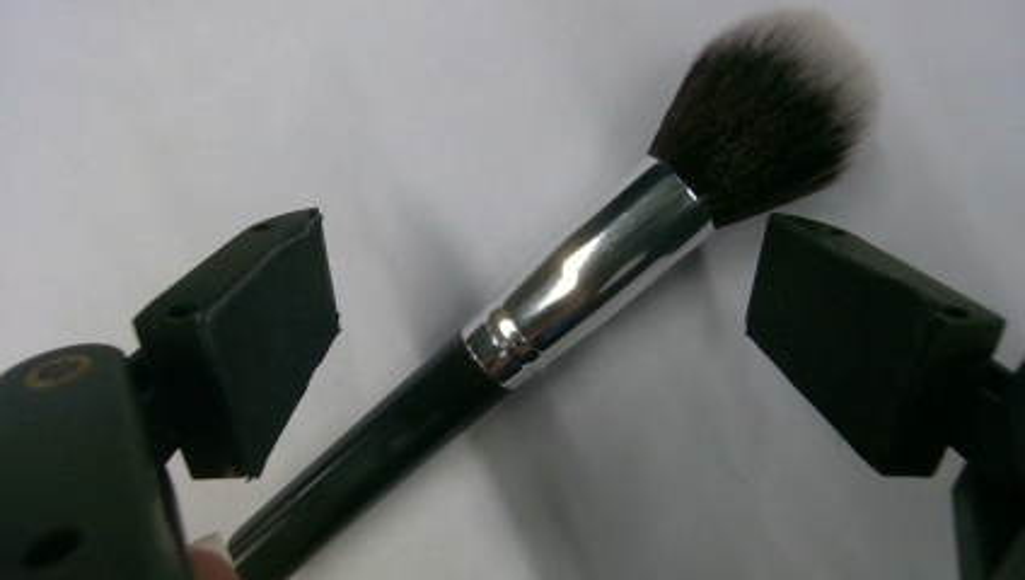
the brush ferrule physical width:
1.7 cm
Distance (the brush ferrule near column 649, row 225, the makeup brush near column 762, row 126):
2.5 cm
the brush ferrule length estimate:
5.2 cm
